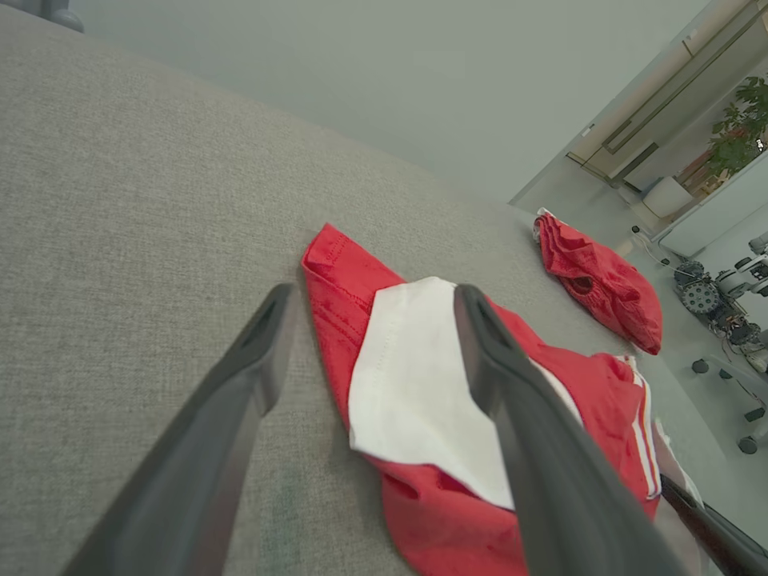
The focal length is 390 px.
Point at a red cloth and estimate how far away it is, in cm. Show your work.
Pixel: (602, 281)
Endpoints: (537, 220), (661, 336)
Apparent span = sqrt((661 - 537)**2 + (336 - 220)**2) = 170 px
Actual span ~ 18.4 cm
Depth = focal length * actual span / apparent span = 390 * 18.4 / 170 = 42.2 cm
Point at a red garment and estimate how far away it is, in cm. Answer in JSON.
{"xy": [453, 530], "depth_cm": 15.2}
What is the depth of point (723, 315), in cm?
220.1
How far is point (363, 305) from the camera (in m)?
0.211
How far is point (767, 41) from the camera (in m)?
2.814
